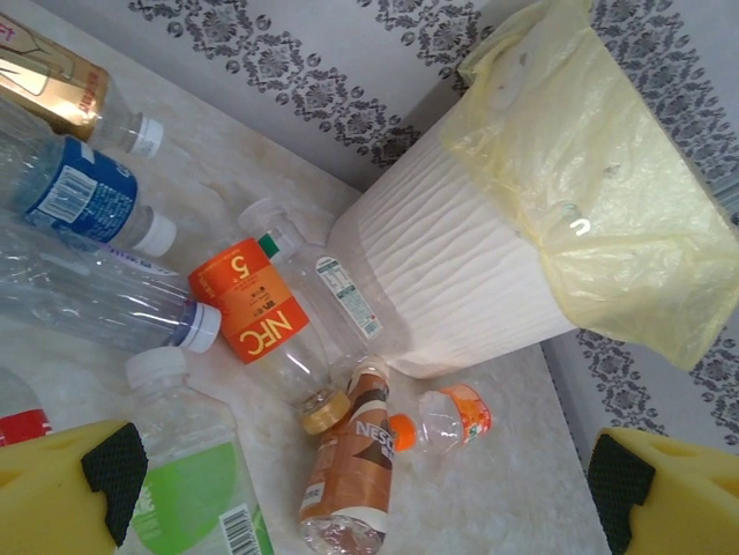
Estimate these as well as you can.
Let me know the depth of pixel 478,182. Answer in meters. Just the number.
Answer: 0.322
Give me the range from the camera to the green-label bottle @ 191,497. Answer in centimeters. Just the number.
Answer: 22.4
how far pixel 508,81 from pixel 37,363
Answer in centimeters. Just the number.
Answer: 35.9
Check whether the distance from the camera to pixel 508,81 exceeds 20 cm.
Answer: yes
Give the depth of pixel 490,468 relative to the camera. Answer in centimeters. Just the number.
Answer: 50.1
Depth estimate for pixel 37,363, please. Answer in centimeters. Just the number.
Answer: 25.4
